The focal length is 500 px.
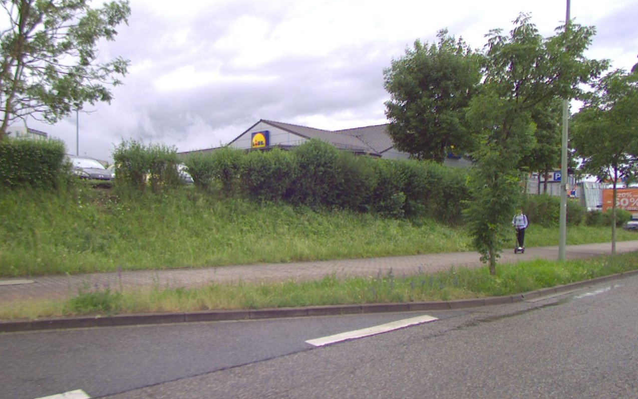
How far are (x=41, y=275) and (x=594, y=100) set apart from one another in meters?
19.7

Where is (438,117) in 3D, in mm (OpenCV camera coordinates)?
(8011, -5322, 35189)

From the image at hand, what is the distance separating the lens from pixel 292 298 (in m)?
8.06

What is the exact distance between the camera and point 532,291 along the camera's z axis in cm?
1147

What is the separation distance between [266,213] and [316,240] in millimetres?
2224

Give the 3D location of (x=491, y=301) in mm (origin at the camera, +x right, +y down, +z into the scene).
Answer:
(3343, 1927, 10133)

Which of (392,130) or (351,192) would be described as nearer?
(351,192)

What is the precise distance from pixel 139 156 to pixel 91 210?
283 centimetres

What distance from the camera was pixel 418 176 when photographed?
25.9 metres

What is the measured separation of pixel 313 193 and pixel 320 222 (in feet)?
5.95

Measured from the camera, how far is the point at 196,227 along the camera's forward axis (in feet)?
51.9

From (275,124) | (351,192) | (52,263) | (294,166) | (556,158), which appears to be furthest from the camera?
(556,158)

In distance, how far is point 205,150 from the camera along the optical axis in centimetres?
1815

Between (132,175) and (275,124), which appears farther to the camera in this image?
(275,124)

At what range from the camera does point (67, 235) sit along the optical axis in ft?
41.3

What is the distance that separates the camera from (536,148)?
46238 mm

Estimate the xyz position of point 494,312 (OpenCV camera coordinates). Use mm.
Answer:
(3083, 1921, 9150)

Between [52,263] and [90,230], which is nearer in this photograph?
[52,263]

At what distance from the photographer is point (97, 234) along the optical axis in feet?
42.7

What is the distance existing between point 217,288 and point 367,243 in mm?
10771

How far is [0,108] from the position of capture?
10.2 m

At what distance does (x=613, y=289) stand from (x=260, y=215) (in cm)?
1091

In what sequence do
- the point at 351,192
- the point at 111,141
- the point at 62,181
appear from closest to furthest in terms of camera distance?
the point at 62,181, the point at 111,141, the point at 351,192
